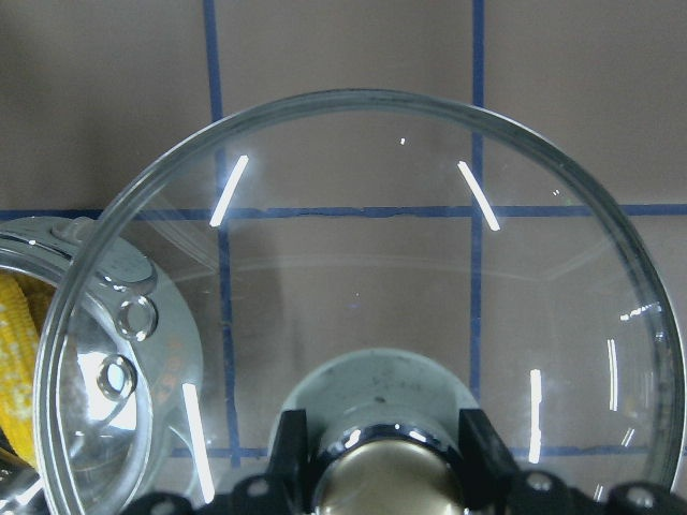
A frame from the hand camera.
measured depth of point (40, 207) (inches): 18.3
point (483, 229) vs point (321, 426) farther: point (483, 229)
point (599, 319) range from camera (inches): 17.4
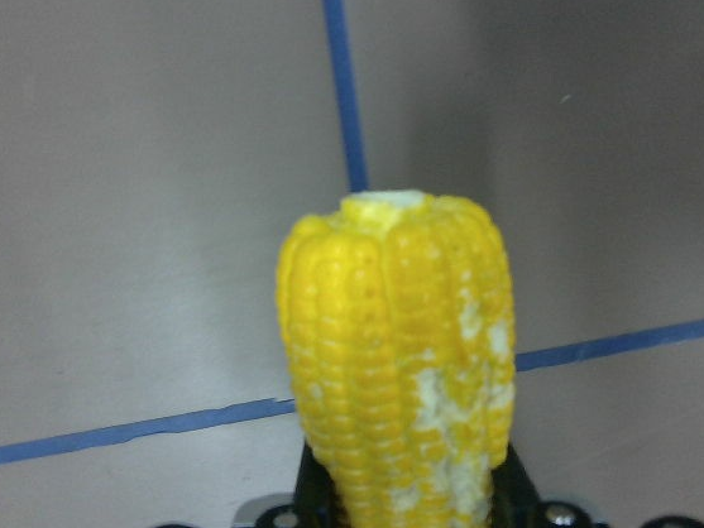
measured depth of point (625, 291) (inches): 11.3
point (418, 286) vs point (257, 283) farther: point (257, 283)
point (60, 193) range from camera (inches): 11.0
